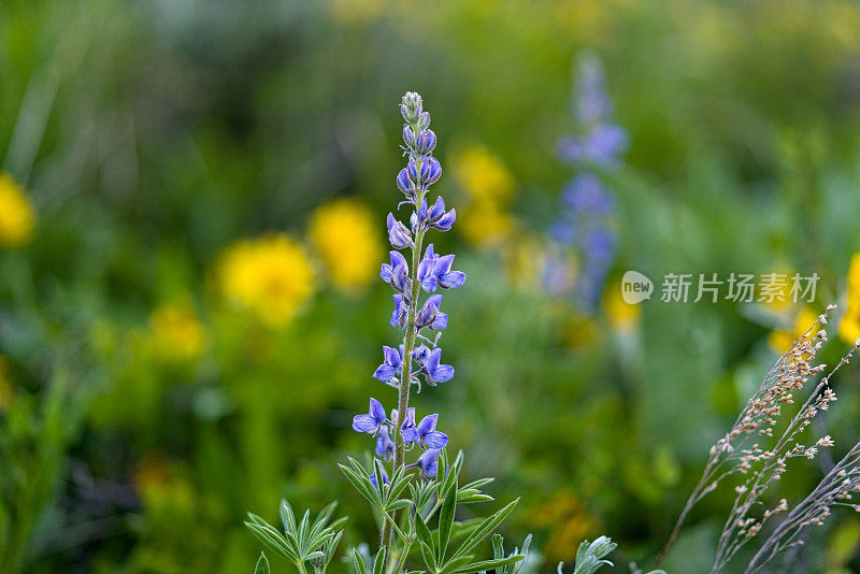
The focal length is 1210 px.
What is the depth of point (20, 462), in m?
0.68
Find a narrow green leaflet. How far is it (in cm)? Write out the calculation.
Position in the image: (446, 519)
Edges: (440, 561), (455, 478)
Apparent span = √((455 − 440)² + (561 − 478)²) = 84 px
Actual span ≈ 3.3 cm
Depth = focal length × actual span / apparent span = 1210 × 3.3 / 84 = 47.5 cm
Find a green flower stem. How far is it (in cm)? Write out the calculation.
Position in the image: (404, 368)
Edges: (388, 555), (420, 164)
Apparent span = √((420 − 388)² + (555 − 164)²) = 392 px
Actual span ≈ 15.3 cm
Depth = focal length × actual span / apparent span = 1210 × 15.3 / 392 = 47.2 cm
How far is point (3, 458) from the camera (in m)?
0.68
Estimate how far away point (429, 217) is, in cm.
47.3
